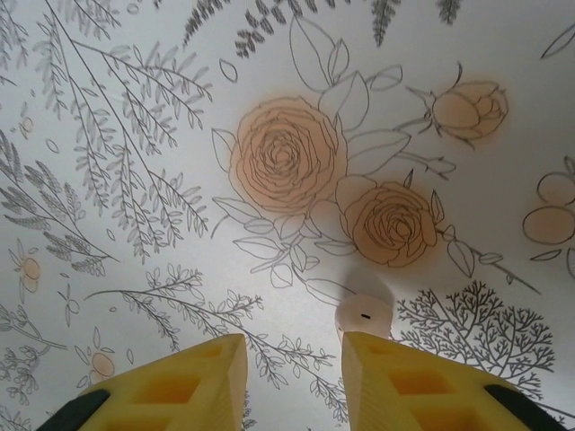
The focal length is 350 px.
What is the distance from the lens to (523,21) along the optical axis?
0.302 feet

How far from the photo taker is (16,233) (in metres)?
0.17

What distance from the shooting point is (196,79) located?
4.92 inches

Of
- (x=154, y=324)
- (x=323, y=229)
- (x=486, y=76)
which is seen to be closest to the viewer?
(x=486, y=76)

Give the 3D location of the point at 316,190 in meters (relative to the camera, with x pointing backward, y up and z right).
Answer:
(-0.117, 0.008, 0.009)

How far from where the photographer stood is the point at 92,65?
139 millimetres

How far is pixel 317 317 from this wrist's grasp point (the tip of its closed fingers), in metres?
0.03

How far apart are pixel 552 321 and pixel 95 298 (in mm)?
173

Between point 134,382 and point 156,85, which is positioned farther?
point 156,85

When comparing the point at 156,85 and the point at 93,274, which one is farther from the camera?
the point at 93,274

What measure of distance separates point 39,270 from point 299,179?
138 mm

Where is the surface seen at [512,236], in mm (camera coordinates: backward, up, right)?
(-100, -6, 64)

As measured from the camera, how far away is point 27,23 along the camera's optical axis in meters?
0.15

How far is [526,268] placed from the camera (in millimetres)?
100

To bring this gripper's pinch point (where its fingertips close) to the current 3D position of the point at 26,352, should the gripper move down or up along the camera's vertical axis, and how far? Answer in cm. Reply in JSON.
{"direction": "down", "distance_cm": 3.5}

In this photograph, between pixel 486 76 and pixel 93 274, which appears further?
pixel 93 274

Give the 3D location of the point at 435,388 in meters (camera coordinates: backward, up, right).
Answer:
(-0.070, -0.035, 0.029)

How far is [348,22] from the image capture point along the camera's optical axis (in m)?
0.11

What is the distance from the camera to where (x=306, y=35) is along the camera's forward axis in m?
0.11

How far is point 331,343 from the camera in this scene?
0.12m

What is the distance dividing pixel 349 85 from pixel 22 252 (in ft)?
0.56

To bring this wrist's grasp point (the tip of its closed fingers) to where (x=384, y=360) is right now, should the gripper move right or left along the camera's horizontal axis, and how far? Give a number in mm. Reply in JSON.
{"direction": "right", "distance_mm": 19}

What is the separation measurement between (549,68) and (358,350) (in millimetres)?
88

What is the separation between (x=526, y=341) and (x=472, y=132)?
6.4cm

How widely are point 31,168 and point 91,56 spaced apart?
0.06 m

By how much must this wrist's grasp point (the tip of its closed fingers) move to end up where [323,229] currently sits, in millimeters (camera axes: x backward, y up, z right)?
(-25, 31, 10)

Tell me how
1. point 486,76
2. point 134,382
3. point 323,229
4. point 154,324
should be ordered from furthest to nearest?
point 154,324 → point 323,229 → point 486,76 → point 134,382
